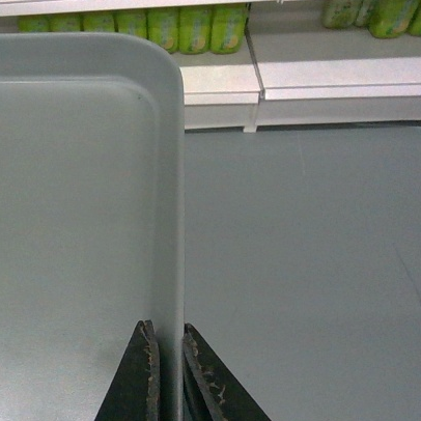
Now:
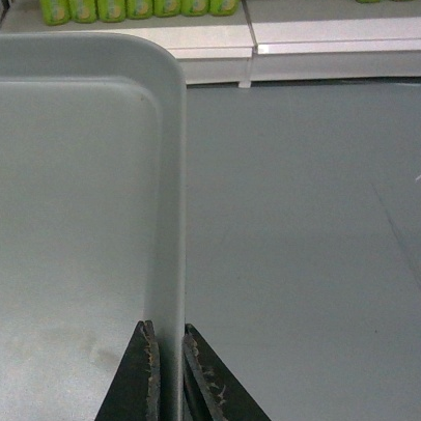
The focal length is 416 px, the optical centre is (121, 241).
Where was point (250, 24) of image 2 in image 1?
[255, 64]
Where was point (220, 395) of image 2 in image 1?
on the gripper
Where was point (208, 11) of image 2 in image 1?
[209, 49]
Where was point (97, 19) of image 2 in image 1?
hidden
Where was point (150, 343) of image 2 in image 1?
on the gripper
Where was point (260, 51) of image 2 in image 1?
[268, 96]
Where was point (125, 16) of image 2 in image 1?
hidden
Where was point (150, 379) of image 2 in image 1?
on the gripper
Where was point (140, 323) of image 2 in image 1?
on the gripper
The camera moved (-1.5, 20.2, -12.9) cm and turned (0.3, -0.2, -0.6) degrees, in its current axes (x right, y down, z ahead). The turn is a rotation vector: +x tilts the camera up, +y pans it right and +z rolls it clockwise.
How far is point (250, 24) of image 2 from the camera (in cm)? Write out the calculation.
In image 1: (255, 64)
Lens distortion: small
Without the rotation = (255, 64) rotated by (-0.3, 0.2, 0.6) degrees = (258, 68)
Disparity in y = 68 - 24 = 44 px
Pixels from centre = 68 - 241 = -173 px
Depth = (focal length · move down - pixels from centre · move ahead) / disparity = (416 · 20.2 - (-173) · (-12.9)) / 44 = (8403.2 - 2231.7) / 44 = 6171.5 / 44 = 140.3 cm
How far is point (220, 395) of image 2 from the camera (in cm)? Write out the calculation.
In image 1: it moves with the camera, so can't triangulate
Estimated depth ≈ 7.3 cm
